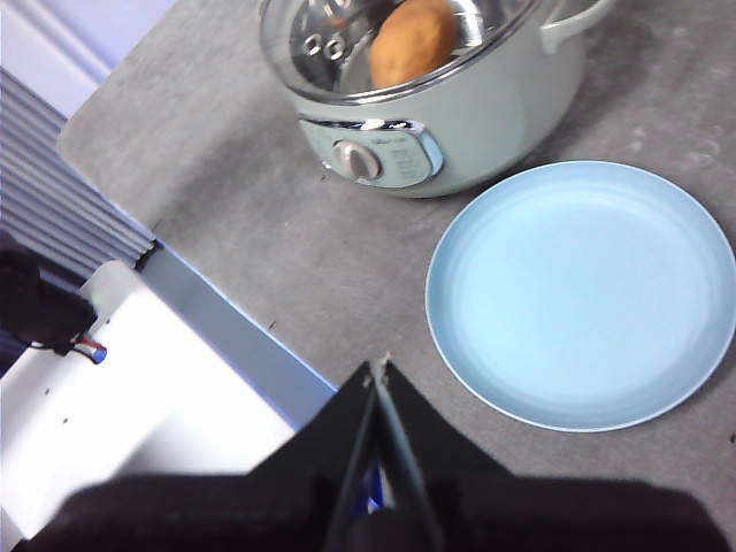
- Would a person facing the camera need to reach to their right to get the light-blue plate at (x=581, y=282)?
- No.
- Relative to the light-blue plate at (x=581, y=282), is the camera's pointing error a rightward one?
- No.
